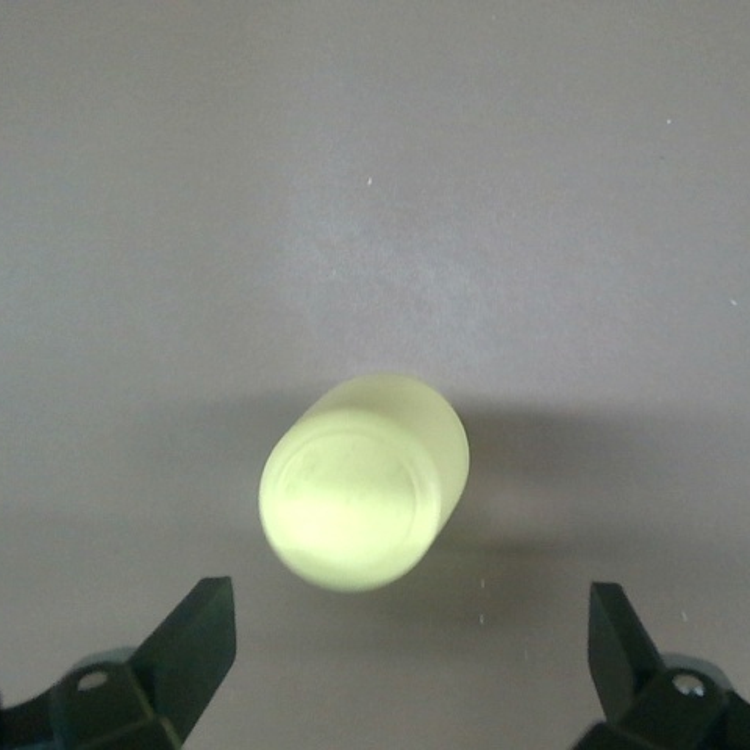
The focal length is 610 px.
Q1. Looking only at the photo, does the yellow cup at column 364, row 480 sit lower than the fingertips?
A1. no

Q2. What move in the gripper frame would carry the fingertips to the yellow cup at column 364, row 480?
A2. left by 17 mm, then up by 26 mm, then forward by 23 mm

